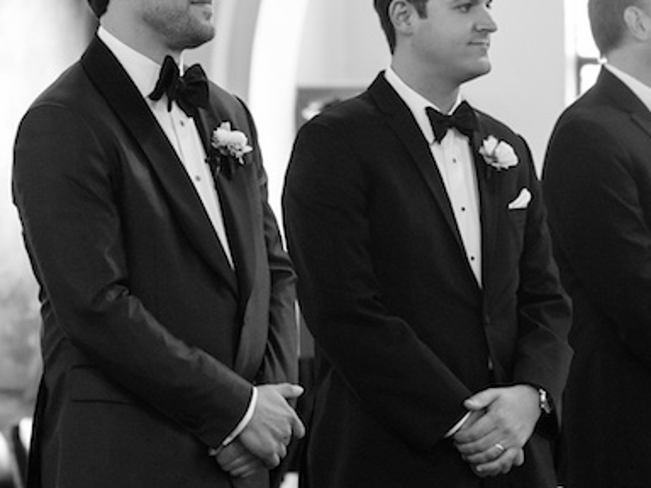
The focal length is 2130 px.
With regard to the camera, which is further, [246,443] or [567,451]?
[567,451]

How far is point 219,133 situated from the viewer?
11.7ft

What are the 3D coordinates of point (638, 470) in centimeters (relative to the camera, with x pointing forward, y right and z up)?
(430, 63, -46)

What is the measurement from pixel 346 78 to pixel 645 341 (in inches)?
236

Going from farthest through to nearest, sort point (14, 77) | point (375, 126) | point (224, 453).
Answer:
point (14, 77), point (375, 126), point (224, 453)

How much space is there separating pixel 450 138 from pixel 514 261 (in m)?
0.27

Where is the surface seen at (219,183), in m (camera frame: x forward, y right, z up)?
(3.57, -0.18, 0.10)

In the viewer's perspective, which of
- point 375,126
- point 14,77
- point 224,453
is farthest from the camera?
point 14,77

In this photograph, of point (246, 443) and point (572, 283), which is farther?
point (572, 283)

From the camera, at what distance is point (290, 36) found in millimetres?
7844

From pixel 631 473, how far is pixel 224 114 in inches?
48.4

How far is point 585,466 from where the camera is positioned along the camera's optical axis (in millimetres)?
4378

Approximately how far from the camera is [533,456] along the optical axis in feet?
12.9

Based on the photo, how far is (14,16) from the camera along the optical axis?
738 cm

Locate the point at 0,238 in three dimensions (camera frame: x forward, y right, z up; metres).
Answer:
(7.32, -1.11, 0.02)

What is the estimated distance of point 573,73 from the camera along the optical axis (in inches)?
391

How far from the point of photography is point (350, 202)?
392 centimetres

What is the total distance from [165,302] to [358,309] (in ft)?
1.73

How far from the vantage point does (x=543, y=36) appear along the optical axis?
982 centimetres

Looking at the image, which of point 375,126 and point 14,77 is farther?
point 14,77

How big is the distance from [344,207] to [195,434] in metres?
0.70

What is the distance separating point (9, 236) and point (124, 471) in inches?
162

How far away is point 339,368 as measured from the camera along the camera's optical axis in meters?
3.93
